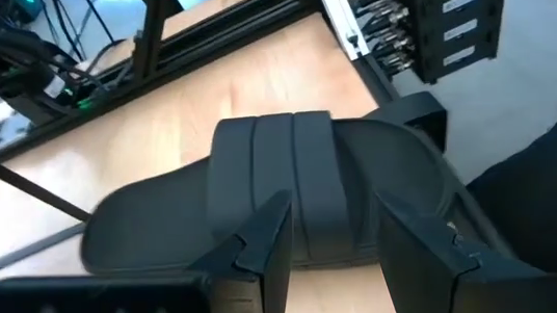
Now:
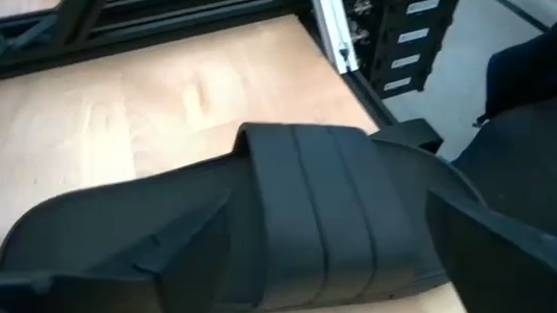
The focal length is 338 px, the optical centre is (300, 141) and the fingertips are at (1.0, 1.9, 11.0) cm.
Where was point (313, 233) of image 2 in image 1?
[246, 210]
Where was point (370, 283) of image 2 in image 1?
[309, 251]
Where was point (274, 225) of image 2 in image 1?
[212, 205]
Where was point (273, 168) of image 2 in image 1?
[226, 156]
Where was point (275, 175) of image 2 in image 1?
[226, 161]
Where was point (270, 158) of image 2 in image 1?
[227, 148]
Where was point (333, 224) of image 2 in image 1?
[265, 200]
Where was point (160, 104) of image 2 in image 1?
[203, 113]
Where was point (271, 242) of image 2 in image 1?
[208, 218]
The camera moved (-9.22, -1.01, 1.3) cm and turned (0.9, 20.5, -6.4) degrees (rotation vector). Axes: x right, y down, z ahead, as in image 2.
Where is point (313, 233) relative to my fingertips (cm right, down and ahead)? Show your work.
Match in image 1: (246, 210)
Lens distortion: small
Without the rotation = (246, 210) rotated by (-0.9, -20.5, 6.4) degrees = (99, 211)
Shift in x = 99 − 313 = -214 px
Pixels from centre = 99 − 300 = -201 px
Depth = (focal length × move right − pixels from centre × move ahead) / shift = (338 × (-9.22) − (-201) × 1.3) / (-214) = (-3116.36 − (-261.3)) / (-214) = -2855.06 / (-214) = 13.3 cm
Right of the camera = (x − centre x) × depth / focal length = (313 − 300) × 13.3 / 338 = 0.5 cm
Down from the camera = (y − centre y) × depth / focal length = (233 − 141) × 13.3 / 338 = 3.6 cm
From the fingertips = (right, down, depth) − fingertips = (0.5, 3.6, 13.3) − (1.0, 1.9, 11.0) = (-0.5, 1.7, 2.3) cm
Would closing now pinch that exact spot? no
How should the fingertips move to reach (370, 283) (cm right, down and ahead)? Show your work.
Match in image 1: (309, 251)
Lens distortion: small
Without the rotation = (309, 251) rotated by (-0.9, -20.5, 6.4) degrees = (170, 257)
Shift in x = 170 − 370 = -200 px
Pixels from centre = 170 − 300 = -130 px
Depth = (focal length × move right − pixels from centre × move ahead) / shift = (338 × (-9.22) − (-130) × 1.3) / (-200) = (-3116.36 − (-169)) / (-200) = -2947.36 / (-200) = 14.7 cm
Right of the camera = (x − centre x) × depth / focal length = (370 − 300) × 14.7 / 338 = 3.0 cm
Down from the camera = (y − centre y) × depth / focal length = (283 − 141) × 14.7 / 338 = 6.2 cm
From the fingertips = (right, down, depth) − fingertips = (3.0, 6.2, 14.7) − (1.0, 1.9, 11.0) = (2.0, 4.3, 3.7) cm
Would closing now pinch that exact spot? no
